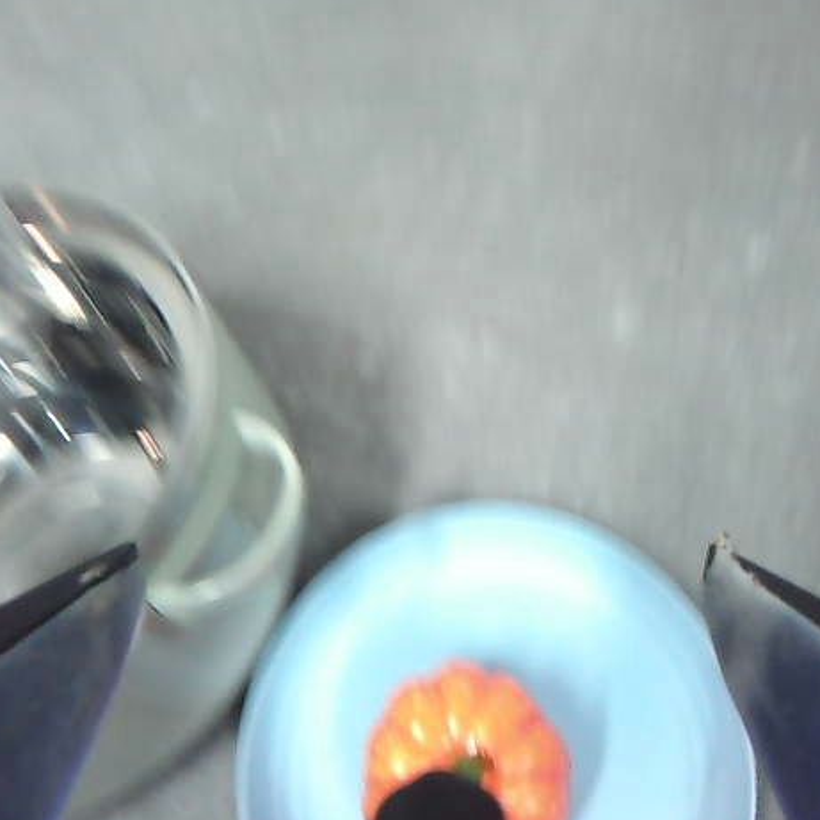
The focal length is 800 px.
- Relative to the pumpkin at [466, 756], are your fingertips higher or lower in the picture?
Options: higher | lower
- higher
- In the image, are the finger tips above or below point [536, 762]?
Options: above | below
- above
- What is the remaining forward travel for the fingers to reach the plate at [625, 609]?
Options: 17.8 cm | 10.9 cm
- 17.8 cm
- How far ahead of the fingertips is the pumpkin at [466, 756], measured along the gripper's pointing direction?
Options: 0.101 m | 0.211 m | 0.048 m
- 0.101 m
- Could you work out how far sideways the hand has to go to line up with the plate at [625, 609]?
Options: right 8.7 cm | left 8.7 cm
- right 8.7 cm
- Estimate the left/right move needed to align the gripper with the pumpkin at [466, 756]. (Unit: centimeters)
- Right 1.4 cm.
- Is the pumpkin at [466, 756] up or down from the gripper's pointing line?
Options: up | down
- down
